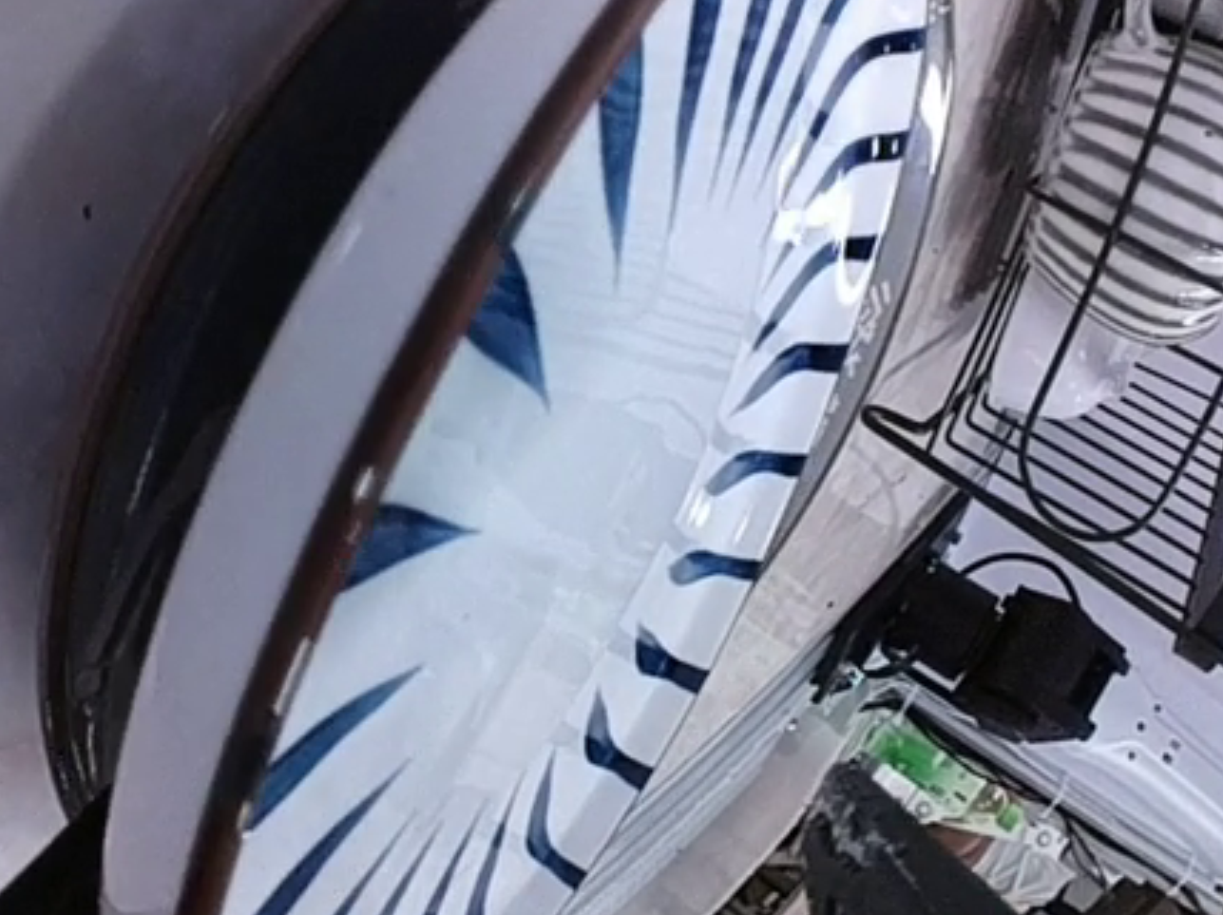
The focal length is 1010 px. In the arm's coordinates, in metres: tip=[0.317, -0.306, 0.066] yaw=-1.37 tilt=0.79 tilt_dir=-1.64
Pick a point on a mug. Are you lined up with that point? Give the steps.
Mug: pixel (1201, 203)
Spot straight below the gripper: (178, 533)
Offset right in the image: about 0.270 m
Offset up in the image: about -0.023 m, ignoring height (the point only appears above the landing spot because of the viewpoint)
Image right, in the arm's axes = (cos(yaw), sin(yaw)) = (cos(-1.37), sin(-1.37)) = (0.199, -0.980)
Image up, in the arm's axes = (-sin(yaw), cos(yaw)) = (0.980, 0.199)
Move = offset right * image right + offset up * image up = 0.270 * (0.199, -0.980) + (-0.023) * (0.980, 0.199) = (0.031, -0.269) m
Goal = tip + move = (0.317, -0.306) + (0.031, -0.269) = (0.348, -0.575) m
Distance to move = sqrt(0.031^2 + (-0.269)^2) = 0.271 m
Lined up (within 0.02 m)? 0.271 >= 0.02, so no
